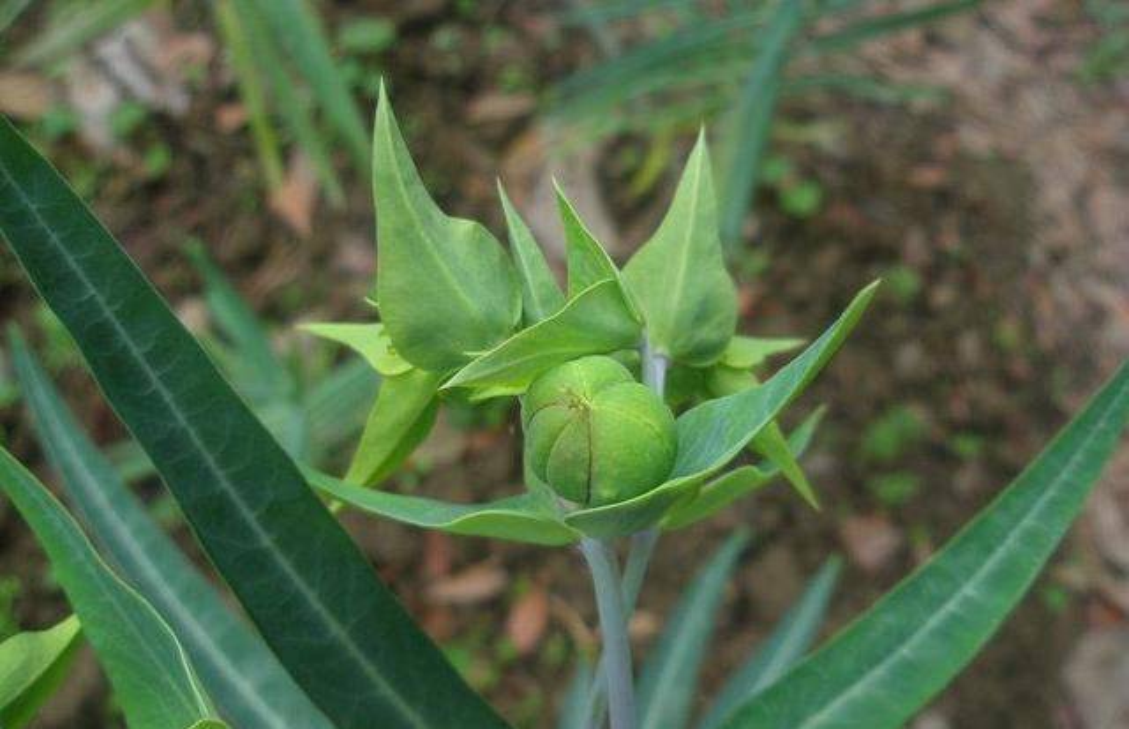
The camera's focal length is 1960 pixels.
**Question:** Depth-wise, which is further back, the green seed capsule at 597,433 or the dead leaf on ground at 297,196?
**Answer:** the dead leaf on ground

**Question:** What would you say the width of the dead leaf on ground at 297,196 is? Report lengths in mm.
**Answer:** around 12mm

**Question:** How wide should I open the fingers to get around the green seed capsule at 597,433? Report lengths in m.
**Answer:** around 0.013m

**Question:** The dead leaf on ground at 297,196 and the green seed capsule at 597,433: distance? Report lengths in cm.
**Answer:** around 36.7cm

